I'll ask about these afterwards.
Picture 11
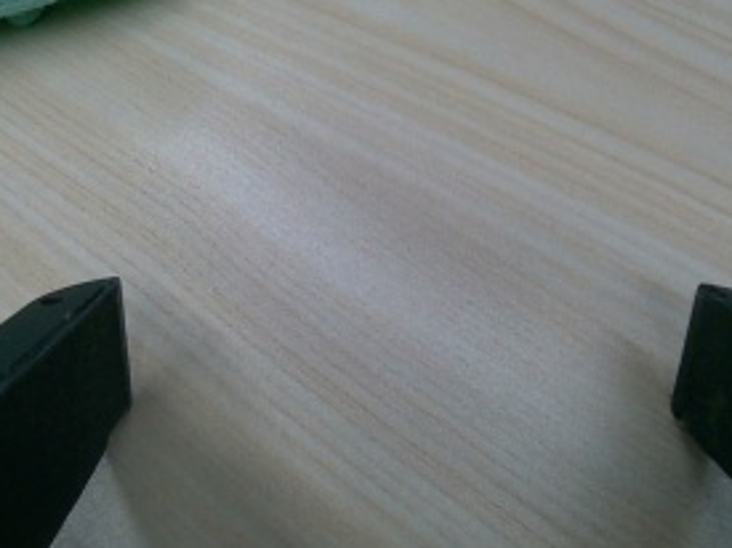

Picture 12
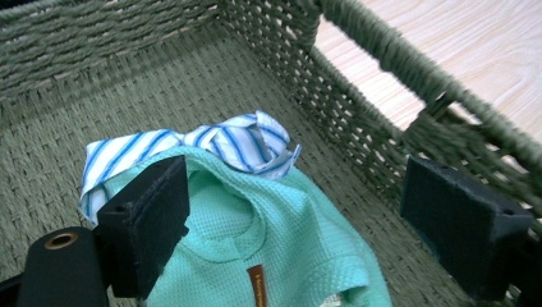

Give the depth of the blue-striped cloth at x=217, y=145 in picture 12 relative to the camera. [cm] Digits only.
18.1

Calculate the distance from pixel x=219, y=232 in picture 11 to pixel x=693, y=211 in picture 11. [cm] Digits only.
9.4

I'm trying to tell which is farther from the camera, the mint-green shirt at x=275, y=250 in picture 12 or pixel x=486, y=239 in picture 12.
mint-green shirt at x=275, y=250 in picture 12

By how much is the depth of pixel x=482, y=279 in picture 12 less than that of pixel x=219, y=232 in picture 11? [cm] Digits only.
4.5

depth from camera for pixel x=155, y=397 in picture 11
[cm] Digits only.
9.7

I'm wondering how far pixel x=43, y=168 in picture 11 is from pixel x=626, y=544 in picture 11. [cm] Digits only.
12.6

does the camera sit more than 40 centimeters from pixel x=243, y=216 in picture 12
No.

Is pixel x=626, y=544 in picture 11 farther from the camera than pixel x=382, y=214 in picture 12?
No.

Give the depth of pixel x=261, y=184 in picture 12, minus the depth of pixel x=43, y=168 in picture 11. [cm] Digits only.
5.2

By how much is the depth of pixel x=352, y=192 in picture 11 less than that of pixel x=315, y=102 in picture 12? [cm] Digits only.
10.0

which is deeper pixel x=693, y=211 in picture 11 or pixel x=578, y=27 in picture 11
pixel x=578, y=27 in picture 11

